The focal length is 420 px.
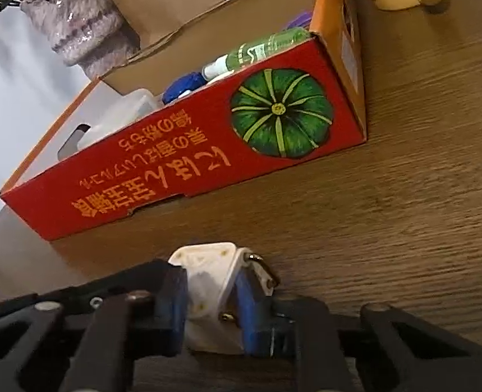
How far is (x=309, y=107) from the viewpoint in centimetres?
22.1

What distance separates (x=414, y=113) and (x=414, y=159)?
3.9 cm

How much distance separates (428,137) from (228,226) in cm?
12.5

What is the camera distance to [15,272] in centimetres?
38.7

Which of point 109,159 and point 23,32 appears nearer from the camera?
point 109,159

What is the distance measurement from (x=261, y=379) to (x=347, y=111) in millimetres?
142

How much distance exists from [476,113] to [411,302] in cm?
11.2

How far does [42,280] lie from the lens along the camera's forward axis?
1.099 ft

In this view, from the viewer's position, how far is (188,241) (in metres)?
0.26

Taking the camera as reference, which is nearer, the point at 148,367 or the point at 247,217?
the point at 148,367

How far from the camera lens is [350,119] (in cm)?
22.1

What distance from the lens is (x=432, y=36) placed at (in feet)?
0.89

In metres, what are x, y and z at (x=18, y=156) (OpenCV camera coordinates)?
(-0.676, -0.119, 1.143)

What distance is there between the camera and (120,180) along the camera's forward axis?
0.29 meters

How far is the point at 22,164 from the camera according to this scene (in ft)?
1.26

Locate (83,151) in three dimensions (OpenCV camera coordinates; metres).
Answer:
(-0.110, -0.031, 0.279)

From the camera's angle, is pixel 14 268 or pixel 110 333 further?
pixel 14 268
